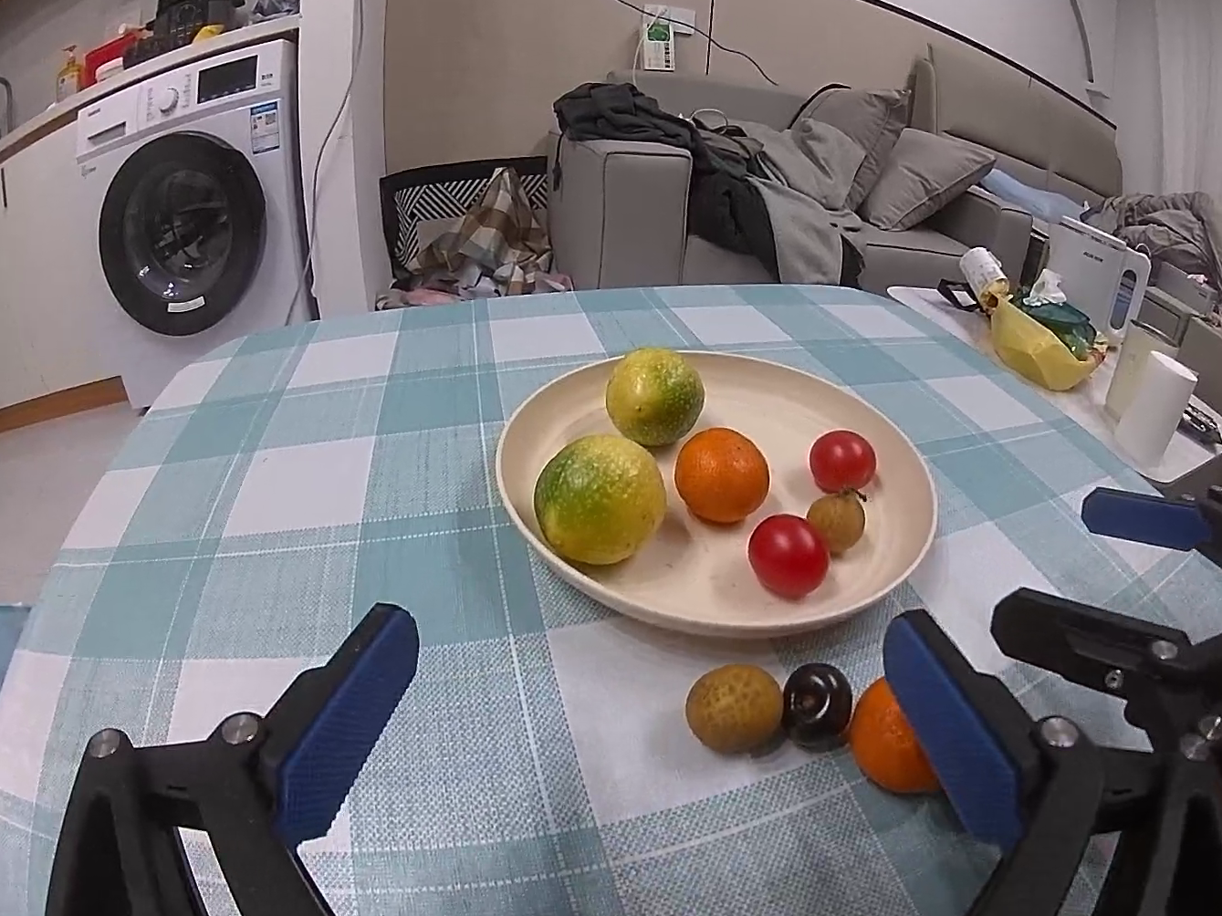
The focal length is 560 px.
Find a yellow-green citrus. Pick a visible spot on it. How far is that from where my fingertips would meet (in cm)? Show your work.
Where the fingertips would meet: at (647, 594), depth ≈ 13.1 cm
Yellow-green citrus: at (601, 494), depth ≈ 19.0 cm
Ahead = object depth − fingertip depth = 19.0 − 13.1 = 5.9 cm
Right of the fingertips ≈ -1.5 cm
Down from the fingertips ≈ -1.9 cm
Distance = √(ahead² + right² + down²) = √(5.9² + (-1.5)² + (-1.9)²) = 6.4 cm
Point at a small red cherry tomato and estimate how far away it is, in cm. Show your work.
Pixel: (789, 552)
Edge pixels: (759, 580), (816, 532)
Span in the image = √((816 − 759)² + (580 − 532)²) = 75 px
True span ≈ 2.7 cm
Depth = focal length × true span ÷ span in the image = 560 × 2.7 ÷ 75 = 20.2 cm
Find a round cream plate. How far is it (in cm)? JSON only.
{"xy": [688, 581], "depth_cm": 21.2}
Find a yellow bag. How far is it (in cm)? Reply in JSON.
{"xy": [1028, 346], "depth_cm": 59.8}
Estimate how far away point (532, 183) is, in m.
1.56
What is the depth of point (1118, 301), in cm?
67.8
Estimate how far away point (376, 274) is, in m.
1.29
